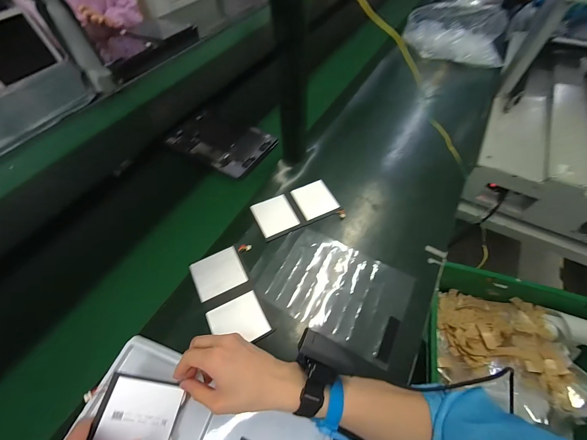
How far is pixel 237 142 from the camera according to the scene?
0.63 metres

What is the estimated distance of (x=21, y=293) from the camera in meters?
0.56

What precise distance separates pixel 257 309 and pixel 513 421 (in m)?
0.33

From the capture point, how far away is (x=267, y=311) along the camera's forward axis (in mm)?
420

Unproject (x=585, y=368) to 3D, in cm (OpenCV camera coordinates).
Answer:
(68.6, 34.9, 59.2)

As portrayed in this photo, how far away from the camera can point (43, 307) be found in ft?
2.00

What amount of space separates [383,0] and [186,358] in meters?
1.87

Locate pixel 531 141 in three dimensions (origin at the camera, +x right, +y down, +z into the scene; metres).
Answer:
(0.646, -0.214, 0.683)

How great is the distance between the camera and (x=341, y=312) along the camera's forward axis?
1.356 ft

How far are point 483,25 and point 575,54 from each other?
38.3 centimetres

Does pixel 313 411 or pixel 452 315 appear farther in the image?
pixel 452 315

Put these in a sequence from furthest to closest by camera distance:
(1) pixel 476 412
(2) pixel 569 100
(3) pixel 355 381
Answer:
(2) pixel 569 100 > (3) pixel 355 381 > (1) pixel 476 412

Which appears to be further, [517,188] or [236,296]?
[517,188]

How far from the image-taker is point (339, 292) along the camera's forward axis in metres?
0.43

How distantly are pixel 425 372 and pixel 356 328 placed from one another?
234 mm

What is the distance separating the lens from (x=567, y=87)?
80.2 cm

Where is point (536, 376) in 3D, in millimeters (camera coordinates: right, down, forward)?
(532, 343, 550)

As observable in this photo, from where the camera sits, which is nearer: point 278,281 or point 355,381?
point 355,381

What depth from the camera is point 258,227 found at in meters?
0.50

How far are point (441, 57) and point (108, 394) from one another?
1.15 meters

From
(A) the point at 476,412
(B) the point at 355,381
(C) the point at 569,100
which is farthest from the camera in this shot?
(C) the point at 569,100

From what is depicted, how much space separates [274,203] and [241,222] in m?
0.08

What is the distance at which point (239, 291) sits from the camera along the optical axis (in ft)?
1.43
